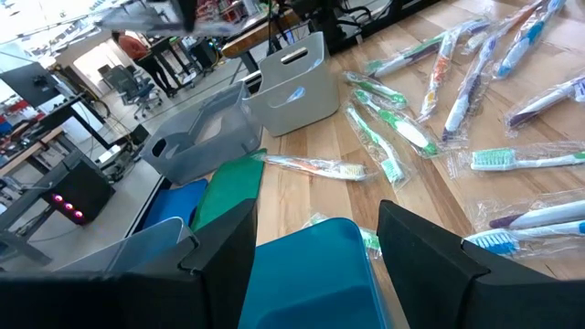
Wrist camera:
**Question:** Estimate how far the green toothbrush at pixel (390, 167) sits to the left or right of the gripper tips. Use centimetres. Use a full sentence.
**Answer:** Measured sideways from the fingers, the position of the green toothbrush at pixel (390, 167) is 8.9cm right.

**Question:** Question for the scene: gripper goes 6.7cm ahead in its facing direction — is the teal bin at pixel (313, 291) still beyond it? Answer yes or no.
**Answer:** yes

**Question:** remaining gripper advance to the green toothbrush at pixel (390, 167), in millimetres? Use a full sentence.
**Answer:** Ignoring sideways offset, the green toothbrush at pixel (390, 167) is ahead of the fingertips along the gripper's pointing direction by 193mm.

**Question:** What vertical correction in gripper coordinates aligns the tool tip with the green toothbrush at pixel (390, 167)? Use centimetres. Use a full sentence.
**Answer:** The up/down offset of the green toothbrush at pixel (390, 167) from the tool axis, in the tool frame, is 5.0cm down.

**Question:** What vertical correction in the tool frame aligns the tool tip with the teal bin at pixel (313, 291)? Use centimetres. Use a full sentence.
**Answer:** In the tool frame, the vertical correction needed to align with the teal bin at pixel (313, 291) is 11.7cm down.

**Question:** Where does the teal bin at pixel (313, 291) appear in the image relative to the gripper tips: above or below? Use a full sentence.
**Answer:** The teal bin at pixel (313, 291) appears below the gripper tips in the image.

